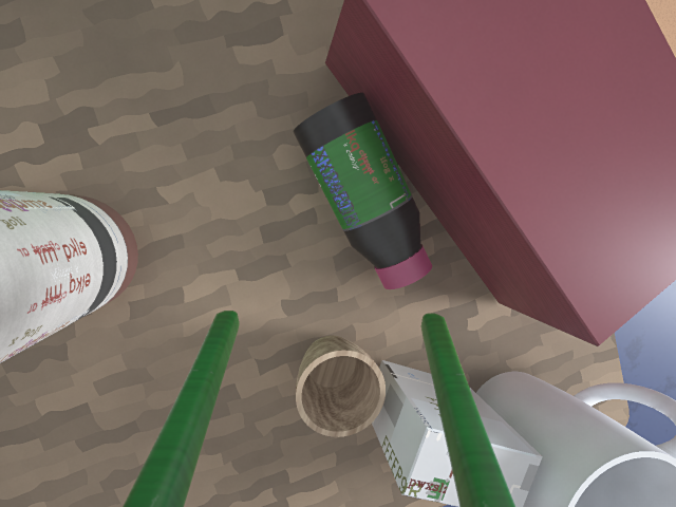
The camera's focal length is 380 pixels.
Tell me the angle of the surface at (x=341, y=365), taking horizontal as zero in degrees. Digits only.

0

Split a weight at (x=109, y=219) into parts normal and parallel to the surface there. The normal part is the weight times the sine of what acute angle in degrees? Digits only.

0

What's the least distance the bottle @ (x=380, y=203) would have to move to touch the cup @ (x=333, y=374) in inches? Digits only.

1.4

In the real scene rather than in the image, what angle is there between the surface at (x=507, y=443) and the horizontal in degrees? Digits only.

89

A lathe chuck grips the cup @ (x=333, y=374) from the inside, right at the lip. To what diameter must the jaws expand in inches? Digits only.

1.6

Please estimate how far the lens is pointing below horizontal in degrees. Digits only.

79

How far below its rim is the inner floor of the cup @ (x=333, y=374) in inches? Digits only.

1.5

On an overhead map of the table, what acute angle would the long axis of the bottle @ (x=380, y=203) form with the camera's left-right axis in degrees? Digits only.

63

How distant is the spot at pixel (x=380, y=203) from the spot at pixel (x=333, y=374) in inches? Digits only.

4.4

